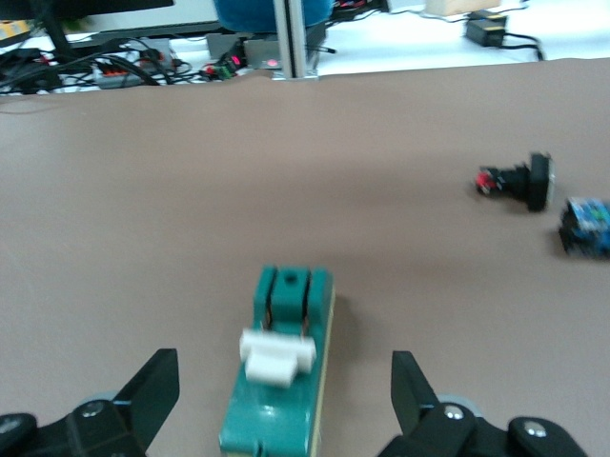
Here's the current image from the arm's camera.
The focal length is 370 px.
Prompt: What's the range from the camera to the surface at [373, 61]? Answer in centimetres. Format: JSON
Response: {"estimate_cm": 75.1}

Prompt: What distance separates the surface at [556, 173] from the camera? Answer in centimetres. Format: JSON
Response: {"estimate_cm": 36.9}

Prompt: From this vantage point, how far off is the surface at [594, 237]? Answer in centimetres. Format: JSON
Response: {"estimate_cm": 26.8}

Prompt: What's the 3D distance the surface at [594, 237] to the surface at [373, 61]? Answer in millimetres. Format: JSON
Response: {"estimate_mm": 604}

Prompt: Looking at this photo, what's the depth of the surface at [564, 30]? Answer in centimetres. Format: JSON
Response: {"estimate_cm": 79.2}

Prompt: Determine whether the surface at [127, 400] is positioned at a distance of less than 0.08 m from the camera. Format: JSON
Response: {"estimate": false}

